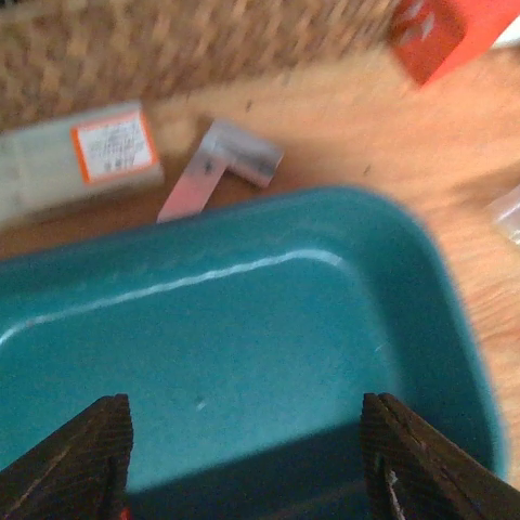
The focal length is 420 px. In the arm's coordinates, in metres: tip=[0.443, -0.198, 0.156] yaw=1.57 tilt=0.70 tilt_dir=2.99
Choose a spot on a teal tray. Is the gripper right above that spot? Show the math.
Teal tray: pixel (247, 322)
Spot straight below the gripper: (216, 389)
Offset right in the picture ~ 0.017 m
Offset up in the picture ~ 0.037 m
Picture right, in the arm's axes = (cos(yaw), sin(yaw)) = (cos(1.57), sin(1.57)) = (0.001, 1.000)
Picture up, in the arm's axes = (-sin(yaw), cos(yaw)) = (-1.000, 0.001)
Move = offset right * picture right + offset up * picture up = 0.017 * (0.001, 1.000) + 0.037 * (-1.000, 0.001) = (-0.037, 0.017) m
Target = tip + move = (0.443, -0.198) + (-0.037, 0.017) = (0.406, -0.181) m
Distance to move = sqrt((-0.037)**2 + 0.017**2) = 0.041 m
Lined up (within 0.02 m)? 0.041 >= 0.02, so no
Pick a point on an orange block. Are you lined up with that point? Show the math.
Orange block: pixel (437, 35)
Spot straight below the gripper: (216, 389)
Offset right in the picture ~ 0.127 m
Offset up in the picture ~ 0.200 m
Picture right, in the arm's axes = (cos(yaw), sin(yaw)) = (cos(1.57), sin(1.57)) = (0.001, 1.000)
Picture up, in the arm's axes = (-sin(yaw), cos(yaw)) = (-1.000, 0.001)
Move = offset right * picture right + offset up * picture up = 0.127 * (0.001, 1.000) + 0.200 * (-1.000, 0.001) = (-0.200, 0.127) m
Target = tip + move = (0.443, -0.198) + (-0.200, 0.127) = (0.243, -0.071) m
Distance to move = sqrt((-0.200)**2 + 0.127**2) = 0.237 m
Lined up (within 0.02 m)? 0.237 >= 0.02, so no
